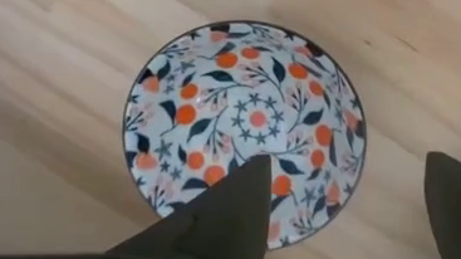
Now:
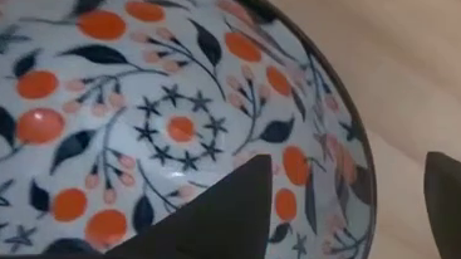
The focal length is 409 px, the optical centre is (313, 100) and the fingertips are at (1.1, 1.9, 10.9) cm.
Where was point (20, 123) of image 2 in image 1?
[178, 112]
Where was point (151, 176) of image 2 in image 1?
[238, 147]
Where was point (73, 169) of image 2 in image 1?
[198, 140]
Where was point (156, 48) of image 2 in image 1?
[249, 72]
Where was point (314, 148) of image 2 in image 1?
[334, 122]
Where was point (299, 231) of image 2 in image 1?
[326, 169]
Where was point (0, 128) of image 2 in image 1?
[171, 113]
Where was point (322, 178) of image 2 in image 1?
[340, 136]
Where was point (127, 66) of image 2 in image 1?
[232, 82]
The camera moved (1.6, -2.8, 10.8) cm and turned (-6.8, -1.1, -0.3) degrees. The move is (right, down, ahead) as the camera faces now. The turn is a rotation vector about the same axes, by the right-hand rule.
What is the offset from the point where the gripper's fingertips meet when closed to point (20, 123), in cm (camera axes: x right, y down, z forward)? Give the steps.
Match in image 1: (178, 112)
Lens distortion: small
Without the rotation = (178, 112) rotated by (6.8, 1.1, 0.3) degrees = (186, 63)
Parallax in x = 186 - 20 = 166 px
Pixels from centre = 186 - 313 = -127 px
Depth = (focal length × move right - pixels from centre × move ahead) / parallax = (409 × 1.6 - (-127) × 10.8) / 166 = (654.4 - (-1371.6)) / 166 = 2026 / 166 = 12.2 cm
Right of the camera = (x - centre x) × depth / focal length = (20 - 313) × 12.2 / 409 = -8.7 cm
Down from the camera = (y - centre y) × depth / focal length = (123 - 100) × 12.2 / 409 = 0.7 cm
From the fingertips = (right, down, depth) - fingertips = (-8.7, 0.7, 12.2) - (1.1, 1.9, 10.9) = (-9.8, -1.2, 1.3) cm
If I closed now, would that point be between the fingertips? no
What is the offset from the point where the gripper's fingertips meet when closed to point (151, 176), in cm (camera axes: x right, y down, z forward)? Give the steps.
Match in image 1: (238, 147)
Lens distortion: small
Without the rotation = (238, 147) rotated by (6.8, 1.1, 0.3) degrees = (246, 98)
Parallax in x = 246 - 151 = 95 px
Pixels from centre = 246 - 313 = -67 px
Depth = (focal length × move right - pixels from centre × move ahead) / parallax = (409 × 1.6 - (-67) × 10.8) / 95 = (654.4 - (-723.6)) / 95 = 1378 / 95 = 14.5 cm
Right of the camera = (x - centre x) × depth / focal length = (151 - 313) × 14.5 / 409 = -5.7 cm
Down from the camera = (y - centre y) × depth / focal length = (176 - 100) × 14.5 / 409 = 2.7 cm
From the fingertips = (right, down, depth) - fingertips = (-5.7, 2.7, 14.5) - (1.1, 1.9, 10.9) = (-6.8, 0.8, 3.6) cm
If I closed now, would that point be between the fingertips? no
